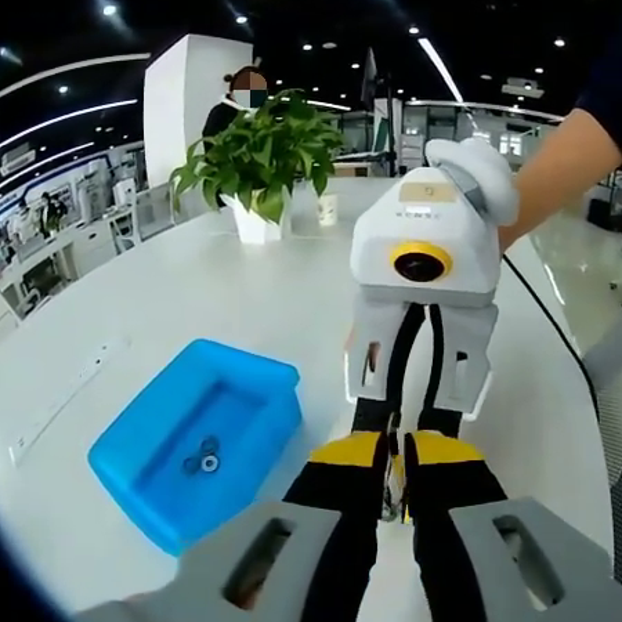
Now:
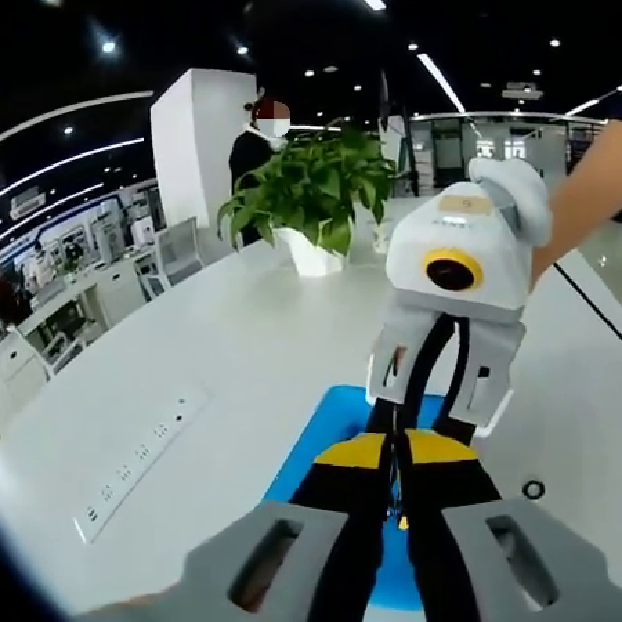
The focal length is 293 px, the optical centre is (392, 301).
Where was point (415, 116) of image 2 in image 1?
[412, 101]
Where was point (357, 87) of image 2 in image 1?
[355, 65]
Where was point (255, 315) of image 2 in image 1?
[187, 276]
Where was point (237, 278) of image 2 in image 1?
[188, 242]
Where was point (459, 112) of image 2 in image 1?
[457, 101]
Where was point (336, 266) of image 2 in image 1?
[275, 234]
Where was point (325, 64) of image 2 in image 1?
[324, 39]
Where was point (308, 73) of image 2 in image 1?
[306, 48]
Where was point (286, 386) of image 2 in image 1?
[185, 341]
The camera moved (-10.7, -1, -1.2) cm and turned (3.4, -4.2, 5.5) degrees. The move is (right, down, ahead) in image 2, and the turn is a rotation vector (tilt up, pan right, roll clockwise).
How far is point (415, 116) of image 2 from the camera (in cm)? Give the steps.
Match in image 1: (412, 101)
Lens distortion: too large to triangulate
Estimated depth ~ 497.9 cm
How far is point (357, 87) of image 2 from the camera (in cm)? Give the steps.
Match in image 1: (355, 65)
Lens distortion: too large to triangulate
Estimated depth ~ 397.7 cm
